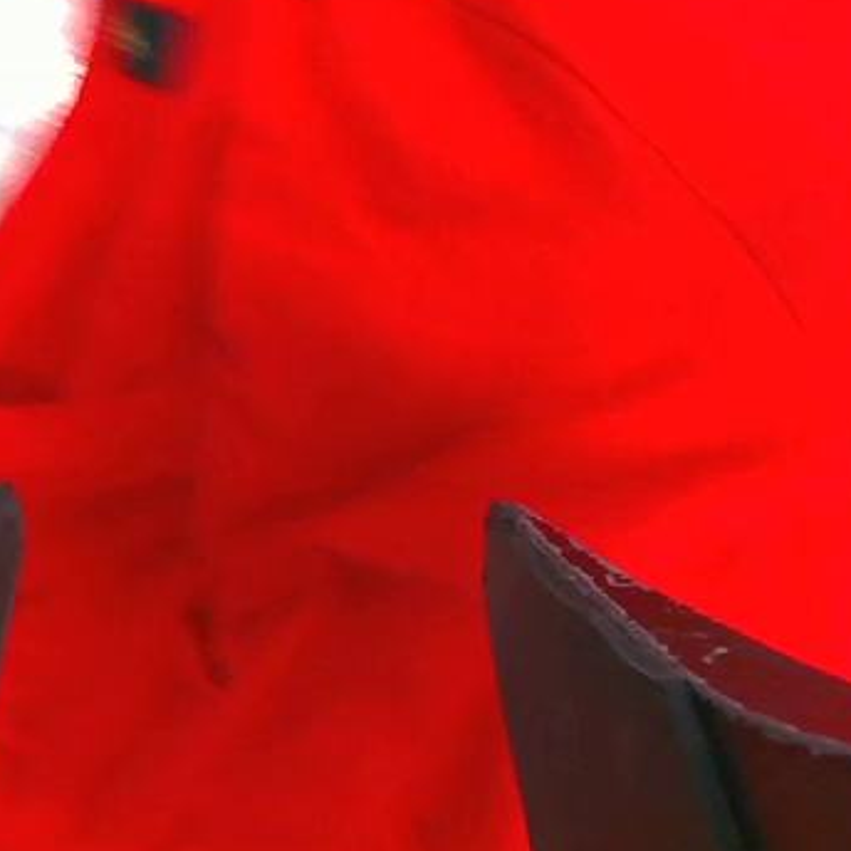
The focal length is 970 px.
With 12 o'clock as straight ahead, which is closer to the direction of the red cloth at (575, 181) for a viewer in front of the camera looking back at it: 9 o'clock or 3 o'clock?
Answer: 9 o'clock
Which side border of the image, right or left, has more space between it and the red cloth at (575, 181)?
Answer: Left
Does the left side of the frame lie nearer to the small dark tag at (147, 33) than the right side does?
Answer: Yes
